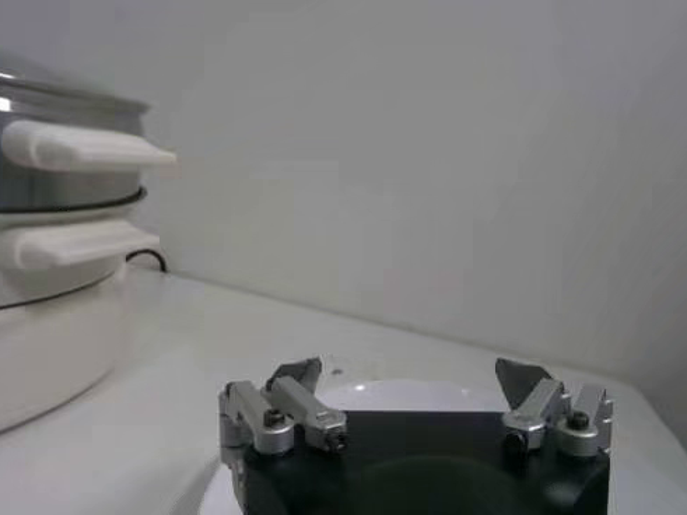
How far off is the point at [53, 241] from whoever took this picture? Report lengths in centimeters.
27.6
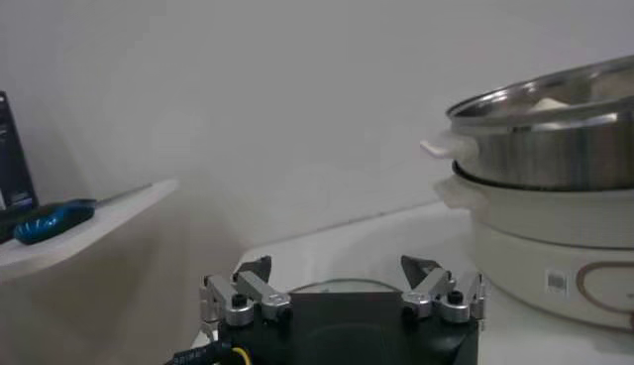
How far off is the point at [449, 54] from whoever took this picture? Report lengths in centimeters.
62.2
